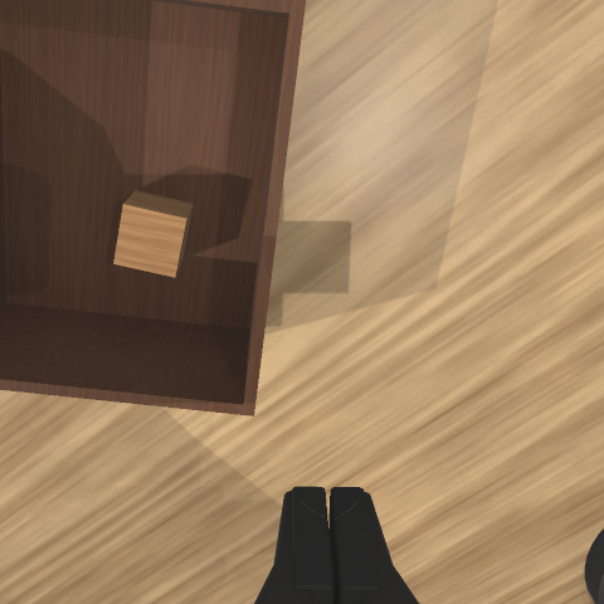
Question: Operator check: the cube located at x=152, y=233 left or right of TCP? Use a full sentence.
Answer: Relative to the end effector, the cube located at x=152, y=233 falls on the left.

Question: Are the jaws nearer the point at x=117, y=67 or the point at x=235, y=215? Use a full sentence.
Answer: Between the point at x=117, y=67 and the point at x=235, y=215, my fingertips are closest to the point at x=235, y=215.

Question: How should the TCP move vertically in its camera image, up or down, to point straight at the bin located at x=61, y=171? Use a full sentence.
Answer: As shown by the wrist cam, the gripper reaches the bin located at x=61, y=171 in aim by moving up.

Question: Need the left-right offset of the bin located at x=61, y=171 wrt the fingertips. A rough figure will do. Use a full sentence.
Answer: I need to move sideways to line up with the bin located at x=61, y=171, and the move is 0.10 m to the left.

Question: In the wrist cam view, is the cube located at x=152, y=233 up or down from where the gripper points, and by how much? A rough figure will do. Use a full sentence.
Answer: The end-effector-frame vertical offset from the gripper line to the cube located at x=152, y=233 comes out to 0.03 m up.

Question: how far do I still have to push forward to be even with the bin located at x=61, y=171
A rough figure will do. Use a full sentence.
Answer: Projected onto the approach axis, the distance from the fingertips to the bin located at x=61, y=171 comes to 0.16 m.

